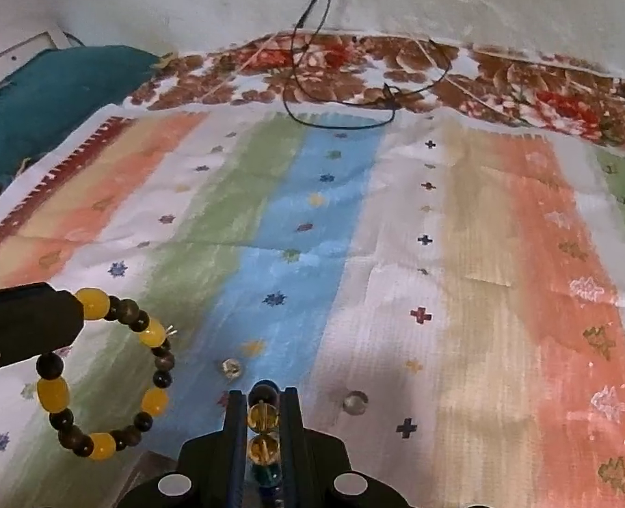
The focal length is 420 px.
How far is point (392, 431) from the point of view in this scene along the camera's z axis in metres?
0.287

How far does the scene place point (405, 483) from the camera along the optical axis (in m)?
0.255

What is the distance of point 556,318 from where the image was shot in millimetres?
356

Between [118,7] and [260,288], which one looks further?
[118,7]

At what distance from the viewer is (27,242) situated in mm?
515

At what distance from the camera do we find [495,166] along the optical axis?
0.571 meters

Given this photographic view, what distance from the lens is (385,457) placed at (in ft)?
0.894

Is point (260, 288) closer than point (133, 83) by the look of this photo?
Yes

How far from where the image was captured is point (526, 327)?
34.9cm

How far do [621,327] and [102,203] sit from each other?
0.684m

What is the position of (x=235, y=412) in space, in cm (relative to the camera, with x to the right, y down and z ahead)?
(-2.0, 4.1, 10.3)

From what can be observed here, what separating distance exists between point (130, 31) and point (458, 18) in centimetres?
87.6

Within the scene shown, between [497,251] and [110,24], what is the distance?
118.9cm

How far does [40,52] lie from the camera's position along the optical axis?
961mm

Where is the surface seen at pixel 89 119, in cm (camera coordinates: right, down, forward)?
(-48.8, -31.6, 81.8)

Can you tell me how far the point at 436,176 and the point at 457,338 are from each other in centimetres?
27.5

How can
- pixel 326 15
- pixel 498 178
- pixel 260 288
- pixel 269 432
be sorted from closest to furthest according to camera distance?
pixel 269 432
pixel 260 288
pixel 498 178
pixel 326 15

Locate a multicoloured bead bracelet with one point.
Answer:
(262, 446)
